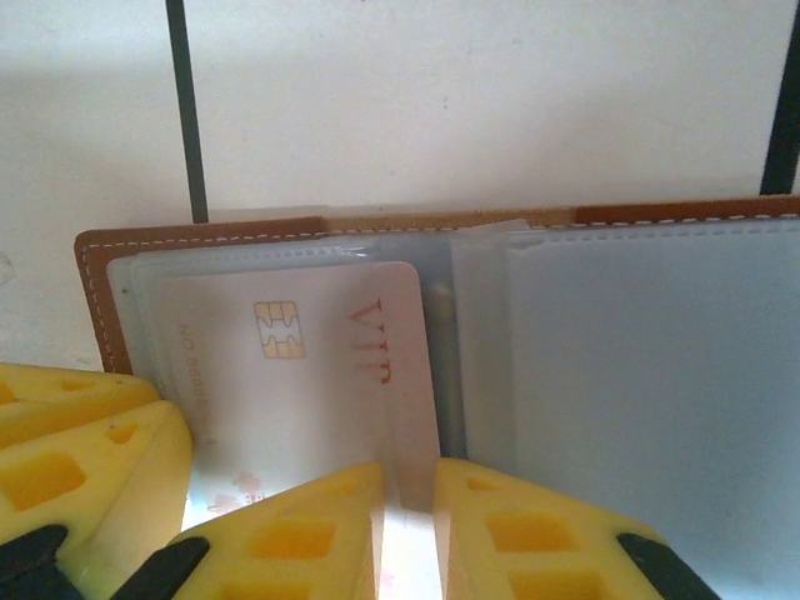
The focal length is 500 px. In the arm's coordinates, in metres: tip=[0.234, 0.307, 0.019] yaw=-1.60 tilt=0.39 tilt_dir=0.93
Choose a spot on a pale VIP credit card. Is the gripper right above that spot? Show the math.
Pale VIP credit card: pixel (298, 374)
Spot straight below the gripper: (410, 487)
Error right in the image ≈ -0.020 m
Error up in the image ≈ 0.022 m
Image right, in the arm's axes = (cos(yaw), sin(yaw)) = (cos(-1.60), sin(-1.60)) = (-0.029, -1.000)
Image up, in the arm's axes = (-sin(yaw), cos(yaw)) = (1.000, -0.029)
Move = error right × image right + error up × image up = -0.020 × (-0.029, -1.000) + 0.022 × (1.000, -0.029) = (0.023, 0.019) m
Goal = tip + move = (0.234, 0.307) + (0.023, 0.019) = (0.257, 0.326) m
Distance to move = √(0.023² + 0.019²) = 0.030 m
Lined up (within 0.02 m)? 0.030 ≥ 0.02, so no
